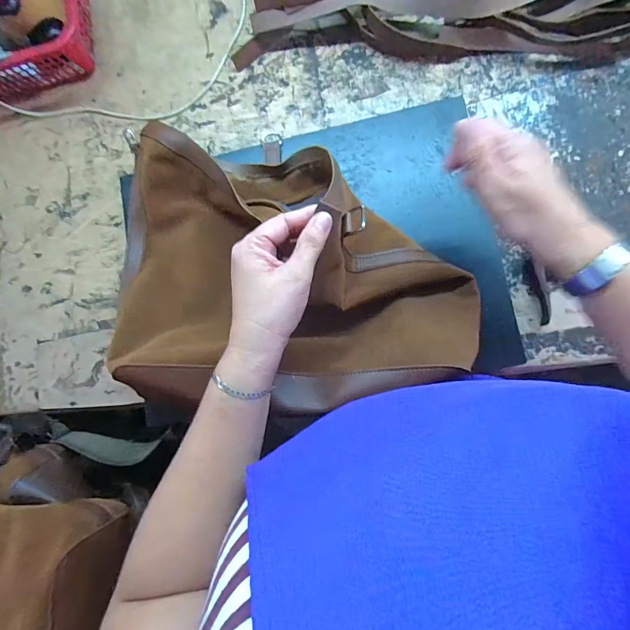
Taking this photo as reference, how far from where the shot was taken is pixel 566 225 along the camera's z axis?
0.262 meters

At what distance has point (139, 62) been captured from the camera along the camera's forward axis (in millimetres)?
495

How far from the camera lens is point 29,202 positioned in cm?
50.0

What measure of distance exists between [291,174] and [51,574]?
0.419 metres

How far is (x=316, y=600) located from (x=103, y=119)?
579mm

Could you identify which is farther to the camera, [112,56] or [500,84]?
[112,56]

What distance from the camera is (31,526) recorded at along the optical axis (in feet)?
1.077

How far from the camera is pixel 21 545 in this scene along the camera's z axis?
0.331 metres

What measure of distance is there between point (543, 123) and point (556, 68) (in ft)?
0.221

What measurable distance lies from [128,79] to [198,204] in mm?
241

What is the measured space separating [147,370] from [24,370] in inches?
10.49

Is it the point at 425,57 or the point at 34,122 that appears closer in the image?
the point at 425,57

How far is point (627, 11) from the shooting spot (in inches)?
16.40

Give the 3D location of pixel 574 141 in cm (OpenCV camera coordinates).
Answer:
(29.1, -19.5, 41.9)

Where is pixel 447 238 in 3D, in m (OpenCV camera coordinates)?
(0.147, -0.085, 0.414)

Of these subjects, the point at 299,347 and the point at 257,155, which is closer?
the point at 299,347

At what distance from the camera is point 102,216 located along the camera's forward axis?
481 millimetres

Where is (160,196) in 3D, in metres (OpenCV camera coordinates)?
(-0.169, -0.129, 0.407)

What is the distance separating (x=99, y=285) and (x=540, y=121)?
0.563 meters

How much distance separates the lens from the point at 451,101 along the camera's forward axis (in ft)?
1.368

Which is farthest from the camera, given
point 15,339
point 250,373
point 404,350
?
point 15,339

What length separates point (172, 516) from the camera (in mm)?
270

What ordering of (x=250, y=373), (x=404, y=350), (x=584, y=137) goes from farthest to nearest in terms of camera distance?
(x=584, y=137)
(x=404, y=350)
(x=250, y=373)
